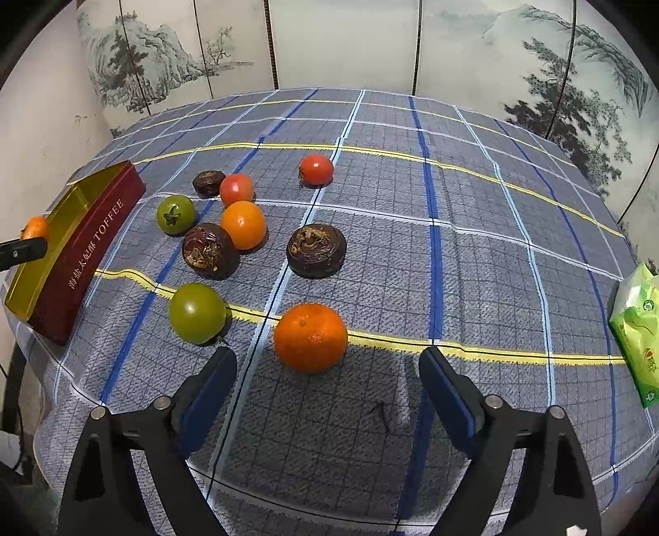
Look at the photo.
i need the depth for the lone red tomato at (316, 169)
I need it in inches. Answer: 8 inches
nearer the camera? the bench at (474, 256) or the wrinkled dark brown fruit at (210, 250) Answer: The wrinkled dark brown fruit
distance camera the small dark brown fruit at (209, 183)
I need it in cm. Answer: 22 centimeters
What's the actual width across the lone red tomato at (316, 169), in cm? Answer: 3 centimeters
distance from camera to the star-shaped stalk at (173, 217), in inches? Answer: 7 inches
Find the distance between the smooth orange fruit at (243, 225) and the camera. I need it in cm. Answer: 17 centimeters
